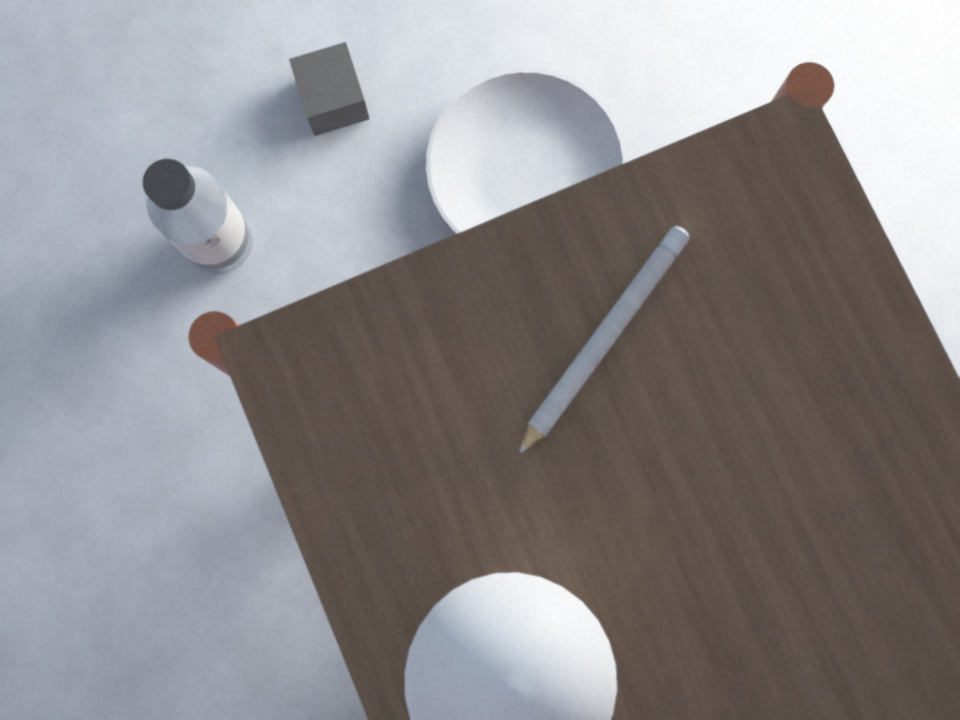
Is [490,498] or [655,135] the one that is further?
[655,135]

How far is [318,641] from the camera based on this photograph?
79.4 cm

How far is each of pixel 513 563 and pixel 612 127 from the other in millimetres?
504

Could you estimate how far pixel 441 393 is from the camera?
0.402 m

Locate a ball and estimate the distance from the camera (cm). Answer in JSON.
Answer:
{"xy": [510, 655], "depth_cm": 32.4}

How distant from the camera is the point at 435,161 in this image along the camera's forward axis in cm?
82.5

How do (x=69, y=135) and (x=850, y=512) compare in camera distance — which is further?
(x=69, y=135)

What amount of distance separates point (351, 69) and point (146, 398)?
286 millimetres

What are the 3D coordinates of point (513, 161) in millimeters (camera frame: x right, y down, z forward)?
(25, -151, 846)

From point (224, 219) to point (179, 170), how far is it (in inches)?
2.38

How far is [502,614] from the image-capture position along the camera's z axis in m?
0.332

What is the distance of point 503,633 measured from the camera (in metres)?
0.327

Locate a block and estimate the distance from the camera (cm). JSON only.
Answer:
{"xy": [329, 89], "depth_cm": 82.0}

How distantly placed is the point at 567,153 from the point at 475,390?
481 mm

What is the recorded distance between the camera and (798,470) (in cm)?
39.7

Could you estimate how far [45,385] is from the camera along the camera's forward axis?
824 mm

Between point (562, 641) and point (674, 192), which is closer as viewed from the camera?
point (562, 641)

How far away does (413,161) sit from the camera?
0.850m

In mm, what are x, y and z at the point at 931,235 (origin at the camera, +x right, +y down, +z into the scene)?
(340, -94, 840)
